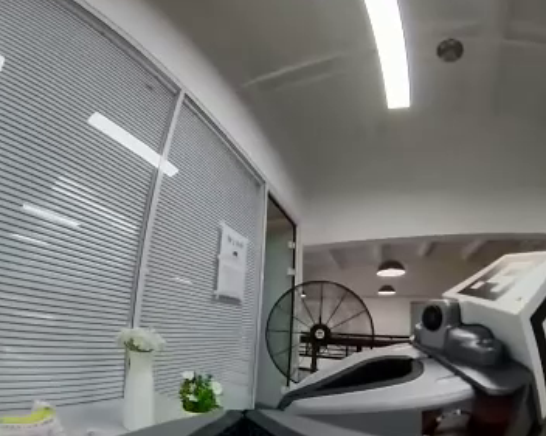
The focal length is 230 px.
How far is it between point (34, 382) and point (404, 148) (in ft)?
12.97

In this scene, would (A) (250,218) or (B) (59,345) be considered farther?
(A) (250,218)

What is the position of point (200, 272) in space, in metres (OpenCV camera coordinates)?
(-0.421, 0.306, 1.290)

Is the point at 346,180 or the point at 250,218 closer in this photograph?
the point at 250,218

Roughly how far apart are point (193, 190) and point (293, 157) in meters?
2.19

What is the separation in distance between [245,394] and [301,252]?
6.394 feet

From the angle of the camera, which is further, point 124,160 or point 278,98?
point 278,98

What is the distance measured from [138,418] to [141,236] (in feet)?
2.50

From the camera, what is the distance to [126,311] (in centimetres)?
79.8

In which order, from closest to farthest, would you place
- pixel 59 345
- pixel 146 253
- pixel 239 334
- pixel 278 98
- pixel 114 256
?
pixel 59 345
pixel 114 256
pixel 146 253
pixel 239 334
pixel 278 98

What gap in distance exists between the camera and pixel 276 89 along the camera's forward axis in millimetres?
2588

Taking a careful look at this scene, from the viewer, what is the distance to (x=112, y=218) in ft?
2.81

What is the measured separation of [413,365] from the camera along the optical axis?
11.8 centimetres

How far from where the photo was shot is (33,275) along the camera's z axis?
51.7 cm

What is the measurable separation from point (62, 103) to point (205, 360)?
147.9 cm

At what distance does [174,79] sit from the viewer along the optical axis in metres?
1.34

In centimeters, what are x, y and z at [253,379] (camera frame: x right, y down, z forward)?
(-13.4, 130.0, 157.7)

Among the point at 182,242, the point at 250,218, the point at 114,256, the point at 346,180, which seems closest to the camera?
the point at 114,256

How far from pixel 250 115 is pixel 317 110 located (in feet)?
3.84

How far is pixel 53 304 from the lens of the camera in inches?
21.52

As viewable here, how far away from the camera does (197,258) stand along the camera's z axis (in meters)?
1.29

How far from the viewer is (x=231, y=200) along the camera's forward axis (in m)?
1.75

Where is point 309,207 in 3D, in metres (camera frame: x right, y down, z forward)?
(0.501, -0.156, 3.308)
